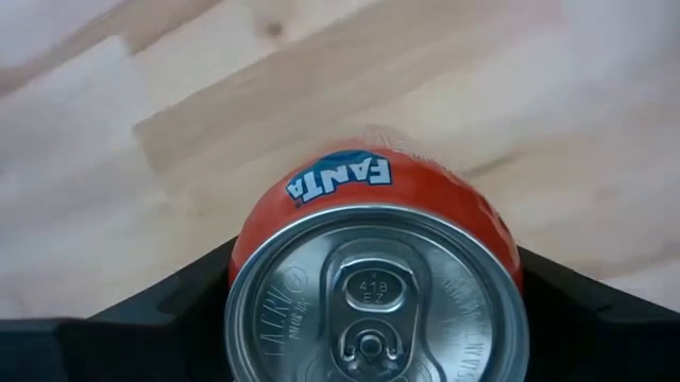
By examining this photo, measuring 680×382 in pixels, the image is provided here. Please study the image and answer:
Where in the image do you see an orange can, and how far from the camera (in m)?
(374, 278), 0.067 m

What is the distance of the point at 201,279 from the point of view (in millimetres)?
72

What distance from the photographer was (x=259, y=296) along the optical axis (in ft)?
0.228

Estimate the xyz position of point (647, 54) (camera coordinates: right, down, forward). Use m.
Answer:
(0.142, -0.062, 0.157)

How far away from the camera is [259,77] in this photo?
0.174m

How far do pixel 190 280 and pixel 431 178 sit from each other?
5.4cm

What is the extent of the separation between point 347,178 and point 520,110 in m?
0.135

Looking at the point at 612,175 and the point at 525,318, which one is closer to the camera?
the point at 525,318

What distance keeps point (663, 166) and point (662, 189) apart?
0.038 feet

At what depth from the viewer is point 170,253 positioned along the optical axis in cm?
19.9

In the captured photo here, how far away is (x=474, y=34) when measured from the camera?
162 mm

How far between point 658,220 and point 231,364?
21.0 centimetres

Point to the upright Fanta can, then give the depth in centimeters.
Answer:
(371, 212), 6.4 centimeters

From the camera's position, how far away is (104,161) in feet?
0.627

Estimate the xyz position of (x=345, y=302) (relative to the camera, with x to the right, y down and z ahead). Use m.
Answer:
(0.001, 0.022, 0.068)

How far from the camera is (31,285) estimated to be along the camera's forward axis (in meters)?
0.212

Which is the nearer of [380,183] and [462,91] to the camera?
[380,183]

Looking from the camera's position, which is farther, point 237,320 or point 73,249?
point 73,249

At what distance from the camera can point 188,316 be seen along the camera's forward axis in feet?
0.203
